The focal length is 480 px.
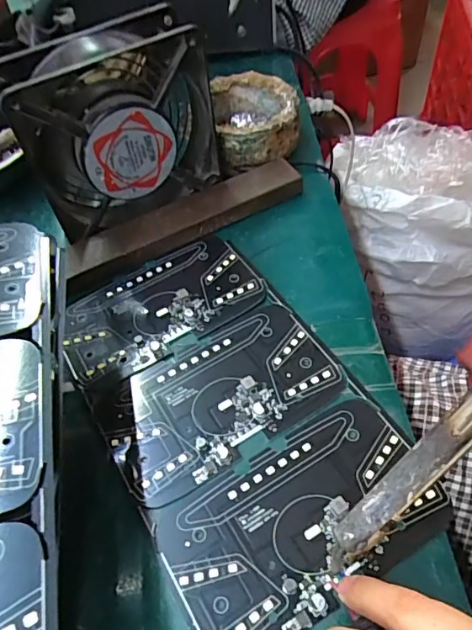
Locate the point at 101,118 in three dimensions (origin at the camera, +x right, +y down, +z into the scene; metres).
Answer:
(-0.079, -0.114, 0.289)

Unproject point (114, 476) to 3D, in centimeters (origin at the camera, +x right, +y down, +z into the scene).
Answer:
(-6.3, 8.4, 24.6)

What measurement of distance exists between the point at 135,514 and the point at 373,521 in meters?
0.116

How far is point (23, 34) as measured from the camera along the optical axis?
409mm

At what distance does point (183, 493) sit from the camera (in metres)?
0.239

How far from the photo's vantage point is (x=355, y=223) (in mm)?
756

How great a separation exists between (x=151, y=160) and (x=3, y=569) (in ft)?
0.826

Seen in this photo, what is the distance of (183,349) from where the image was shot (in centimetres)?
29.1

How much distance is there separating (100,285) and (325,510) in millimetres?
202

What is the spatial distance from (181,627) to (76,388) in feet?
0.460

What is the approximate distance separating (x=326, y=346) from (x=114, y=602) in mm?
170

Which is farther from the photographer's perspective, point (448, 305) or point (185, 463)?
point (448, 305)

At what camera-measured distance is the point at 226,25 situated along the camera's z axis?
18.78 inches

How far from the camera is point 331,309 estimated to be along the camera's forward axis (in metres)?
0.302

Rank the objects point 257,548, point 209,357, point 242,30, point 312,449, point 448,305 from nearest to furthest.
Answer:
point 257,548 < point 312,449 < point 209,357 < point 242,30 < point 448,305

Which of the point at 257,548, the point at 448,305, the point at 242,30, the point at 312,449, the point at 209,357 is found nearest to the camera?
the point at 257,548

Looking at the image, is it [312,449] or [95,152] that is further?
[95,152]

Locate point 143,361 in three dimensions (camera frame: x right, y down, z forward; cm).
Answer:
(-5.5, 2.8, 28.7)

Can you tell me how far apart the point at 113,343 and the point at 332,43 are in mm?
1228

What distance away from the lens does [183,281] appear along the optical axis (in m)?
0.322

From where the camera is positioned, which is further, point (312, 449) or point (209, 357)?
point (209, 357)

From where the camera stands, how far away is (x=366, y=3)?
1.208m

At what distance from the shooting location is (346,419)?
25.5 cm
